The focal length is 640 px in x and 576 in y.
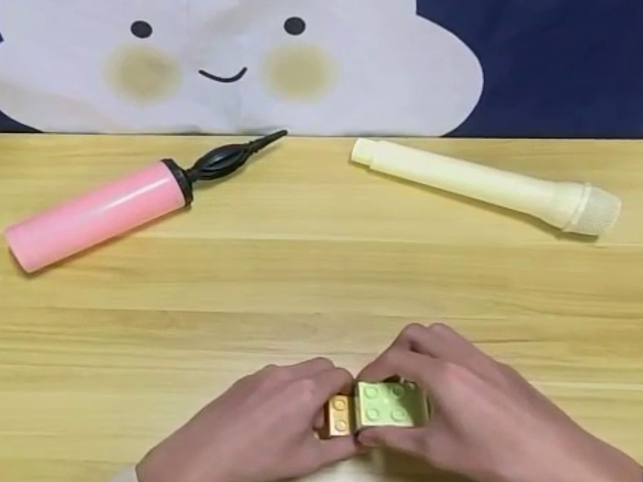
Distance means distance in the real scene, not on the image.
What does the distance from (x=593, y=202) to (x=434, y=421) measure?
29.4 centimetres

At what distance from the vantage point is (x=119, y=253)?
22.20 inches

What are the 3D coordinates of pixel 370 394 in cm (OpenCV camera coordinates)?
(3.1, 11.3, 42.9)

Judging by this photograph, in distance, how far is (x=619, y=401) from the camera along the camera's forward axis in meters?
0.535

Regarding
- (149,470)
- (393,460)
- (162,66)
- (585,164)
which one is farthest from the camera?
(585,164)

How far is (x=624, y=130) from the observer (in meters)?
0.676

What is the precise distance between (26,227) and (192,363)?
190mm

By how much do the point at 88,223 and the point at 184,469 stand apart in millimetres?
261

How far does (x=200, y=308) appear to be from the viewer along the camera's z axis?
54.4 centimetres

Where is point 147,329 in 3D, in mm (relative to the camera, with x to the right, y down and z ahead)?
(-149, 85, 533)

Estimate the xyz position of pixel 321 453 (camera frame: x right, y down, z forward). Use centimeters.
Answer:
(-0.1, 15.4, 42.1)

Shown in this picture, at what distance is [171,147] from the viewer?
25.16 inches

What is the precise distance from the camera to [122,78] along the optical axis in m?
0.586

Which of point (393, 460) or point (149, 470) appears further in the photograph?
point (393, 460)

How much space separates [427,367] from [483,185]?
27.6 cm

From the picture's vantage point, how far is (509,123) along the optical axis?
0.663 m

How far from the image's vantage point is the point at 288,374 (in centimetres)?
42.5

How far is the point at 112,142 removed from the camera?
2.060 feet

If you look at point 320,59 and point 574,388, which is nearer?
point 574,388

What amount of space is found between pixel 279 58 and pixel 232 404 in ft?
1.141

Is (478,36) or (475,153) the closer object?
(478,36)

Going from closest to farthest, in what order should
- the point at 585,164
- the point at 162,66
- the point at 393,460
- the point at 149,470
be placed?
the point at 149,470
the point at 393,460
the point at 162,66
the point at 585,164

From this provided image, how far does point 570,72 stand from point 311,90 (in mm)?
230
